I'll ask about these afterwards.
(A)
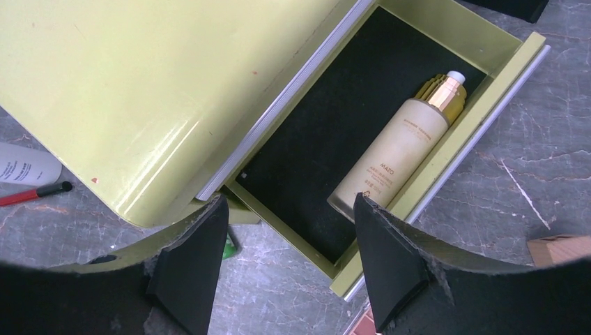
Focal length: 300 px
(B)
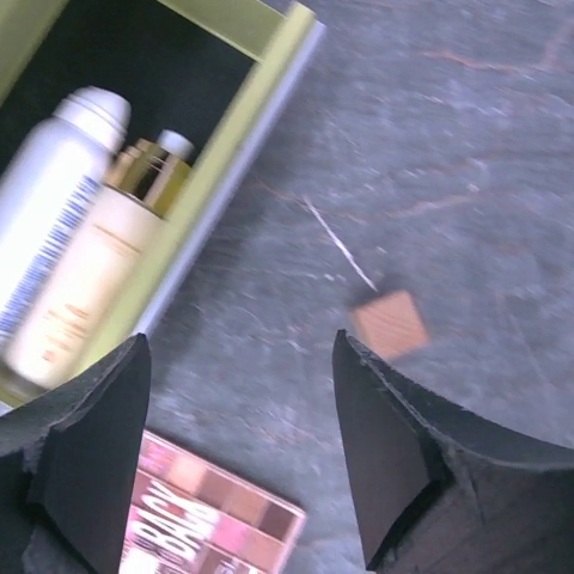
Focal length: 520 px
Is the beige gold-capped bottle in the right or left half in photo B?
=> left
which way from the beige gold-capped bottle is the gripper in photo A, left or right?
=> left
